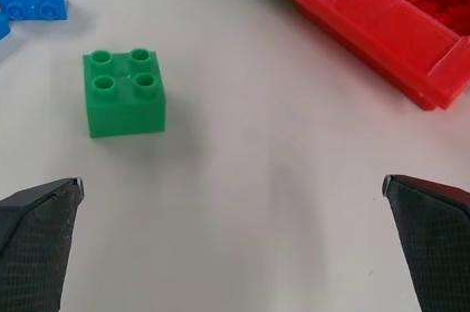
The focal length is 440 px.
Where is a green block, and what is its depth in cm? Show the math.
Pixel: (123, 90)
Endpoints: (121, 53), (128, 134)
Apparent size = sqrt((128 - 121)**2 + (134 - 53)**2) = 81 px
Real size ~ 3.5 cm
Depth = focal length * real size / apparent size = 440 * 3.5 / 81 = 19.0 cm
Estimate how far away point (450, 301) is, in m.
0.076
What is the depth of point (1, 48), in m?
0.213
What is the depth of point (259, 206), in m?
0.171
